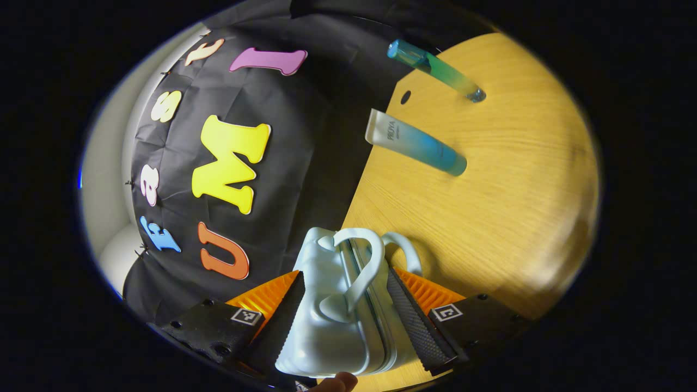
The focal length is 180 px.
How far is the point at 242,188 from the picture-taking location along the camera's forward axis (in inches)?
20.12

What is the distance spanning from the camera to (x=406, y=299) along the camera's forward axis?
9.2cm

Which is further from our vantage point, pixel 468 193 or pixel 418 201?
pixel 418 201

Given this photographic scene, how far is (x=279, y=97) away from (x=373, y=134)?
486 mm

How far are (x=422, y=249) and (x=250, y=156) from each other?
544mm

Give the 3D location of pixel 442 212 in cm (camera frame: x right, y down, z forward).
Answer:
(12.1, 1.9, 19.7)

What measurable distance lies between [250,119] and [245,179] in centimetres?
22.9

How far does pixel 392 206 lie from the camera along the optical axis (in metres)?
0.33

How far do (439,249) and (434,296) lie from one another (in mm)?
107

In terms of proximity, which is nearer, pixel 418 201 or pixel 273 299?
pixel 273 299

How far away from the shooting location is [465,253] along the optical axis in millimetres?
141

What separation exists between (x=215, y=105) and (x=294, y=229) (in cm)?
60.9

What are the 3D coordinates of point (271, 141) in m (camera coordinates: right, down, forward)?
(-0.236, -0.204, 0.481)

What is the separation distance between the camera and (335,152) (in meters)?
0.53

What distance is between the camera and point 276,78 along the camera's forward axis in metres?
0.41

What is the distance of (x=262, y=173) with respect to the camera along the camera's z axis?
50.8 cm

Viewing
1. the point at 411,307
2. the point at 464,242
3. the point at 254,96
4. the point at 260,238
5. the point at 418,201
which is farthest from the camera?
the point at 260,238

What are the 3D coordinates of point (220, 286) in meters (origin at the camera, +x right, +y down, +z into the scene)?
(-0.662, 0.517, 0.618)

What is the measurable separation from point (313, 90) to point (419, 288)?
0.60m

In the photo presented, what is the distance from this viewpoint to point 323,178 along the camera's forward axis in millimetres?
543

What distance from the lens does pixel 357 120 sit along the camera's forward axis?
0.50 meters

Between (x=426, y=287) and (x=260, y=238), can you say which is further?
(x=260, y=238)

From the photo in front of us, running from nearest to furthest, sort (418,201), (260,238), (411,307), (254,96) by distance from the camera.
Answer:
(411,307) < (418,201) < (254,96) < (260,238)
